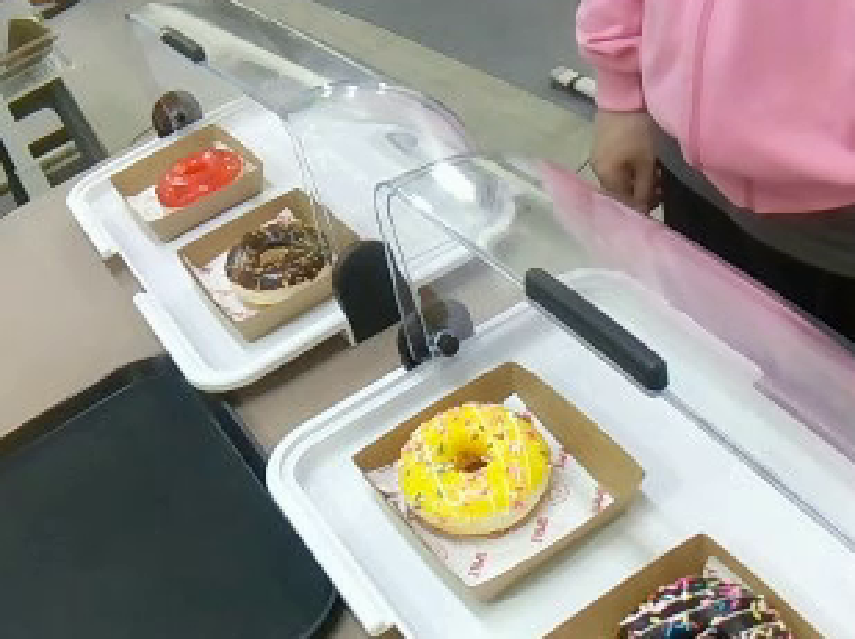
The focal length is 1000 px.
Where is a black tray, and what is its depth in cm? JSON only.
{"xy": [123, 576], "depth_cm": 66.2}
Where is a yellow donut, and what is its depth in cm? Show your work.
Location: (471, 474)
Endpoints: (399, 470), (549, 470)
Apparent size = 549 - 399 = 150 px
True size: about 9.2 cm
Distance from the camera = focal length * true size / apparent size = 1000 * 9.2 / 150 = 61.3 cm
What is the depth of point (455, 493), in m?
0.599
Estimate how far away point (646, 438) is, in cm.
62.7
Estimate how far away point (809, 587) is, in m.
0.524
